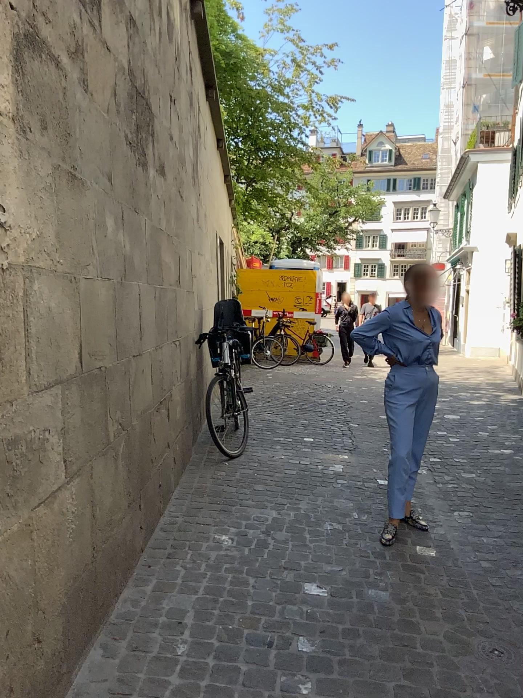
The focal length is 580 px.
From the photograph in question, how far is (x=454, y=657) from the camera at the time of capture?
221 centimetres

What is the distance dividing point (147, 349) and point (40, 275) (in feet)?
4.68

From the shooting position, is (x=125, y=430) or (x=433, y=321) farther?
(x=433, y=321)

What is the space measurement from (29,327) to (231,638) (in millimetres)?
1431

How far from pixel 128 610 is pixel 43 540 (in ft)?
2.78

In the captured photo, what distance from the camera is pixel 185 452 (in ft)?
15.0

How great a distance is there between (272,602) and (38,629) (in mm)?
1115

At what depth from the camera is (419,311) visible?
3.43 meters

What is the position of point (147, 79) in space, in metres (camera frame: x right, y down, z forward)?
(-0.64, -1.49, 3.23)

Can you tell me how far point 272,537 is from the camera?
3191mm

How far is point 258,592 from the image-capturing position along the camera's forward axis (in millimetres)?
2596

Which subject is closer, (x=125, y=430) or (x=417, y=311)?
(x=125, y=430)

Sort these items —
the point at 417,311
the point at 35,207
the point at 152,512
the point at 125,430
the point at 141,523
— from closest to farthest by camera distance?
the point at 35,207, the point at 125,430, the point at 141,523, the point at 152,512, the point at 417,311

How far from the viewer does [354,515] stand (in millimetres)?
3605

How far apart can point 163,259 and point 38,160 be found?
1.97 m

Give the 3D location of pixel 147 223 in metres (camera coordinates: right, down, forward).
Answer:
(-0.63, -0.67, 3.16)

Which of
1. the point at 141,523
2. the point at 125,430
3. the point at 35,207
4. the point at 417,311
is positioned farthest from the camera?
the point at 417,311

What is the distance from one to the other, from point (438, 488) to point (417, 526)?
2.97ft

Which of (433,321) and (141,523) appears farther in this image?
(433,321)

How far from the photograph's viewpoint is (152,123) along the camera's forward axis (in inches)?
132

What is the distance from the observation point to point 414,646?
2.25m

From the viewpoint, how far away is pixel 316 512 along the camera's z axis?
3.61 m

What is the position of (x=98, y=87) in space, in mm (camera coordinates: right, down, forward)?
(-657, -1036, 2316)
